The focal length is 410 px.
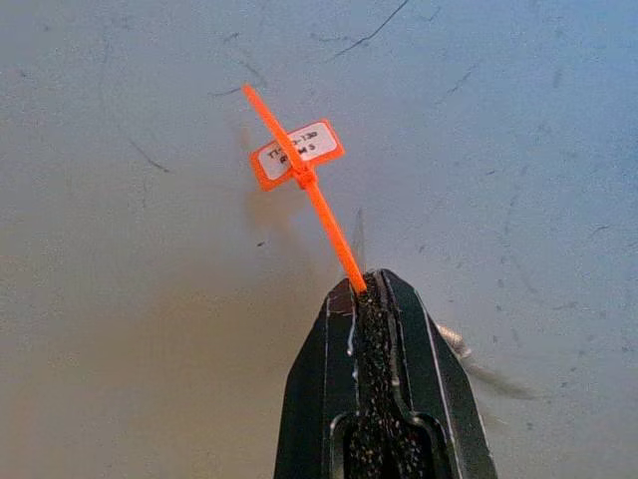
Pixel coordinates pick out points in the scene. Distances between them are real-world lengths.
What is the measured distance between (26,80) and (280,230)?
9.5 cm

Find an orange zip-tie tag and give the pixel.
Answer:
(296,156)

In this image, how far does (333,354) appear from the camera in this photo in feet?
0.243

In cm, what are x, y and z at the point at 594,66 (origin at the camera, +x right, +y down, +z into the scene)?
(7.4, -4.7, 11.0)

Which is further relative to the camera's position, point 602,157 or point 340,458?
point 602,157

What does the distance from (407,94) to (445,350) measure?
7.4cm

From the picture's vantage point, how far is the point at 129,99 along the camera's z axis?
0.127 m

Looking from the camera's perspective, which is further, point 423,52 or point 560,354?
point 560,354

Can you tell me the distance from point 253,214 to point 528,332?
10.6 centimetres

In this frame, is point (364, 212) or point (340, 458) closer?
point (340, 458)

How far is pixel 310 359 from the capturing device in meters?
0.075

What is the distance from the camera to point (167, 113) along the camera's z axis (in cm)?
12.7

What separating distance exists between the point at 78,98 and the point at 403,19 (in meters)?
0.104

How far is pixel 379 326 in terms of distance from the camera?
80mm

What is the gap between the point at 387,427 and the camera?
6.5 centimetres

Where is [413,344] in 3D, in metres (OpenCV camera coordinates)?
(0.016, 0.020, 0.074)

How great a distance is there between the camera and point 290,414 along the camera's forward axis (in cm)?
6.8

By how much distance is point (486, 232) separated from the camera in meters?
0.129
